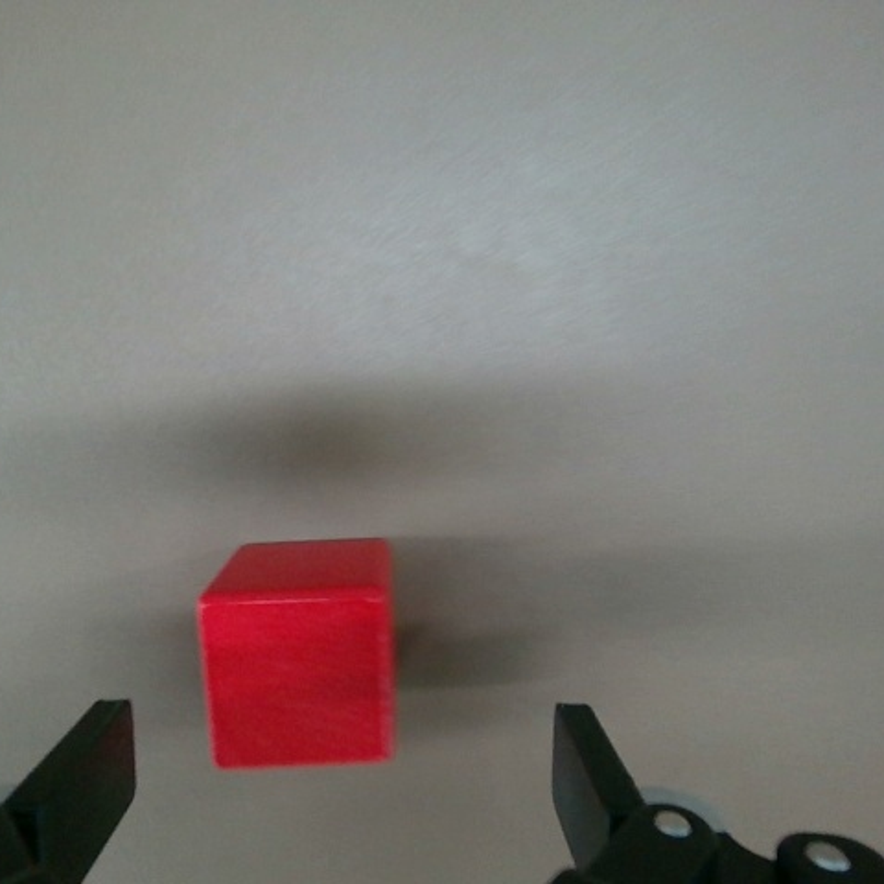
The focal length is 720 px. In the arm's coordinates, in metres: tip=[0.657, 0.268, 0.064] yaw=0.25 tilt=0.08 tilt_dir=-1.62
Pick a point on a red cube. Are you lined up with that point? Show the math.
Red cube: pixel (299, 651)
Spot straight below the gripper: (355, 662)
Error right in the picture ≈ -0.015 m
Error up in the picture ≈ 0.004 m
Picture right, in the arm's axes = (cos(yaw), sin(yaw)) = (cos(0.25), sin(0.25)) = (0.969, 0.247)
Picture up, in the arm's axes = (-sin(yaw), cos(yaw)) = (-0.247, 0.969)
Move = error right × picture right + error up × picture up = -0.015 × (0.969, 0.247) + 0.004 × (-0.247, 0.969) = (-0.016, 0.000) m
Goal = tip + move = (0.657, 0.268) + (-0.016, 0.000) = (0.641, 0.268) m
Distance to move = √((-0.016)² + 0.000²) = 0.016 m
Lined up (within 0.02 m)? 0.016 < 0.02, so yes
